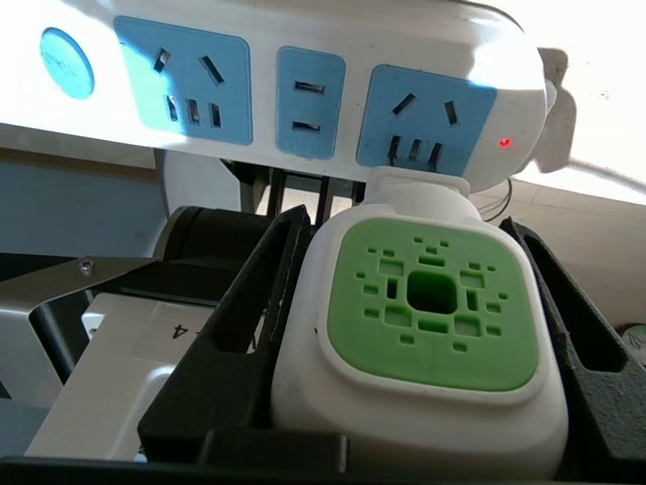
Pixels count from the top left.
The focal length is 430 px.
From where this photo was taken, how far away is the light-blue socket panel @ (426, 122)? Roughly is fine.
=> 12cm
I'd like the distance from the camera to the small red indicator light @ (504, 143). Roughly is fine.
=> 12cm
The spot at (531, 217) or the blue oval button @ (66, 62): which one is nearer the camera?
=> the blue oval button @ (66, 62)
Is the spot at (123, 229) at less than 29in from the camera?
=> no
